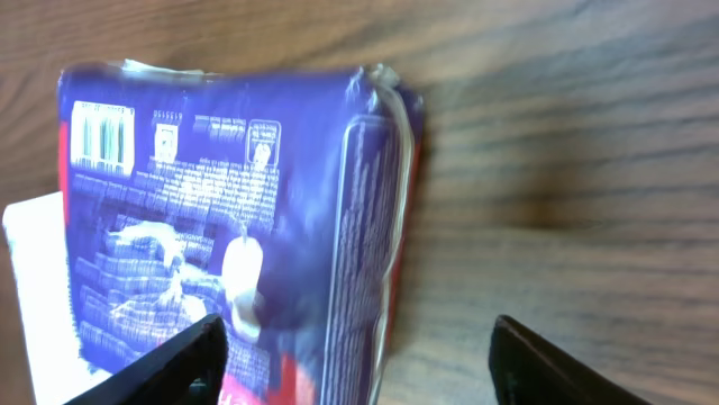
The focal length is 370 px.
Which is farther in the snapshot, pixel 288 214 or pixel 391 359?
pixel 391 359

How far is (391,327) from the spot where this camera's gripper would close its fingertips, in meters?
0.06

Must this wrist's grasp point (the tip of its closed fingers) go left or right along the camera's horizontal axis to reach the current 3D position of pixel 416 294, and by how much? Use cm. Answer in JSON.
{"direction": "right", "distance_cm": 2.4}

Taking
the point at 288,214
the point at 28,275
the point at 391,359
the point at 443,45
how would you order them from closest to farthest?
the point at 288,214, the point at 443,45, the point at 391,359, the point at 28,275

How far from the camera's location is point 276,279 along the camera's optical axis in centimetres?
10.3

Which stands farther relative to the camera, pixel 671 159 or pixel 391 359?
pixel 391 359

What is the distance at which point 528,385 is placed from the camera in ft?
0.25

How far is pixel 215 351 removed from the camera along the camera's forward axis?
0.09m

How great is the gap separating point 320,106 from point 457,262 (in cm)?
8.0

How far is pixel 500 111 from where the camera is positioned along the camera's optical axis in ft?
0.40

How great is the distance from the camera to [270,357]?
10.9 centimetres

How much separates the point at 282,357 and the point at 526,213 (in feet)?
0.30

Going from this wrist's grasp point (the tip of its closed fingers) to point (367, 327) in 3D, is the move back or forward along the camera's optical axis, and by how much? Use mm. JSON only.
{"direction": "forward", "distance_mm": 18}

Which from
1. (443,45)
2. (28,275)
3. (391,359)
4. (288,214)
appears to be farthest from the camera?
(28,275)

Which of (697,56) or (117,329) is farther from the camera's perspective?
(117,329)

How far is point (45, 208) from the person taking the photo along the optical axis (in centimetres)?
21.2

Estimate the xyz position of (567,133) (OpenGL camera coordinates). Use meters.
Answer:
(0.068, 0.022, -0.116)

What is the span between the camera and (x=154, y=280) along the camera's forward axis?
0.404 ft

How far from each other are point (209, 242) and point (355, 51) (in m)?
0.09

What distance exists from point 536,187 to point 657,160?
0.03m

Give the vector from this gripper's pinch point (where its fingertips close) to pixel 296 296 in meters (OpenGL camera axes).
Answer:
(-0.017, 0.008, -0.008)

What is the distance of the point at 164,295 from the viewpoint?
0.401 feet

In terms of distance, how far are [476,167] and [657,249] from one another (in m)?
0.06

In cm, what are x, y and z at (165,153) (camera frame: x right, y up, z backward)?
(-5.9, 1.5, -11.3)

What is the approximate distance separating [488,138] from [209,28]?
0.13m

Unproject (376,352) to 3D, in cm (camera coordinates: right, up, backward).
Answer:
(0.7, -5.2, -12.6)

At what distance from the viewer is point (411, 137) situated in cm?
12.2
